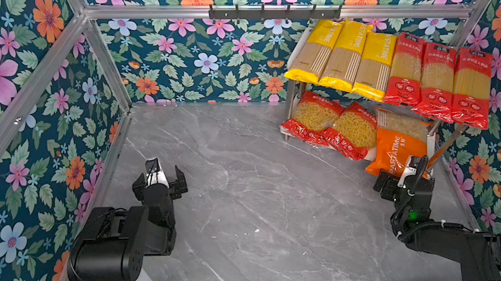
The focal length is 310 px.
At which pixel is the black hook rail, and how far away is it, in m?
(261, 14), 0.940 m
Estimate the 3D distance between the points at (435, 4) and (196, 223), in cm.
98.6
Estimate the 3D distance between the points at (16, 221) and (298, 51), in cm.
82.9
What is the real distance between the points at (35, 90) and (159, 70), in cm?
45.9
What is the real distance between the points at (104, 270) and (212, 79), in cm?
82.9
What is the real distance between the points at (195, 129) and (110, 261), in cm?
72.2
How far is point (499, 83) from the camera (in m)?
0.876
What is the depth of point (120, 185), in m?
1.016
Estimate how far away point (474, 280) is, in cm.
46.5
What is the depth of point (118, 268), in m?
0.462
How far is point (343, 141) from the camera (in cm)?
98.2
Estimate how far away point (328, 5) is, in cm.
96.1
